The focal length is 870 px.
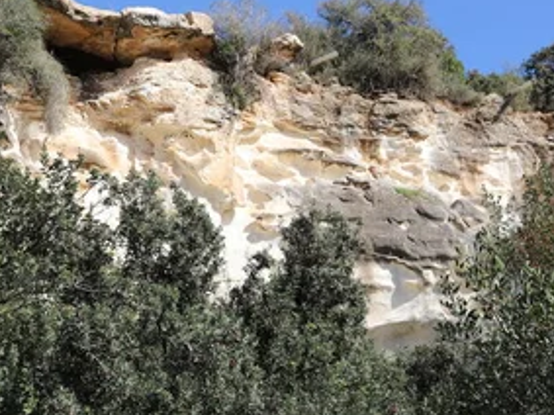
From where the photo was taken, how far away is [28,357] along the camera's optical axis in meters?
9.11

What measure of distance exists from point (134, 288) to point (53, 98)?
6838 mm

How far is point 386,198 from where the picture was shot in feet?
59.1

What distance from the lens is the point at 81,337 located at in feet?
29.7

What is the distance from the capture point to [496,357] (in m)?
6.98

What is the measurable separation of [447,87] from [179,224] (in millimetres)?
11224

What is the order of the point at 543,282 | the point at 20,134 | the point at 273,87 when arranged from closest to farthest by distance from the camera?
the point at 543,282
the point at 20,134
the point at 273,87

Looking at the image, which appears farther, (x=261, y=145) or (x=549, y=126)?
(x=549, y=126)

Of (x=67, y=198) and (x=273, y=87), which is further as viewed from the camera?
(x=273, y=87)

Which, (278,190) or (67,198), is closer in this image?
(67,198)

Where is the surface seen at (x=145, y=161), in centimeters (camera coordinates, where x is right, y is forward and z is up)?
(-252, 1661, 89)

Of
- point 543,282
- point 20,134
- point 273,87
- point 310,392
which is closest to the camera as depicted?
point 543,282

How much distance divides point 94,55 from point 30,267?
9028mm

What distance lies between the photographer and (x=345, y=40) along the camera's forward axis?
21650 millimetres

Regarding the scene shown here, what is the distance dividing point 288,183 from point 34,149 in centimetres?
524

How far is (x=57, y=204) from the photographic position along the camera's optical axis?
10.7 metres

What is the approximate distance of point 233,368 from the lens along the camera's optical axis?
957cm

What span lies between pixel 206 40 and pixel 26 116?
4.42 meters

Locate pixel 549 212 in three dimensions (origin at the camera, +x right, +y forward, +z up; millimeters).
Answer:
(3535, 12055, -86)

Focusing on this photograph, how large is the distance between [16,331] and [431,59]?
14.3m

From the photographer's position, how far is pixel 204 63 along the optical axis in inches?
720

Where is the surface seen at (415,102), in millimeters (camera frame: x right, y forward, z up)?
(3072, 20406, 2331)

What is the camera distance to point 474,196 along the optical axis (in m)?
19.6
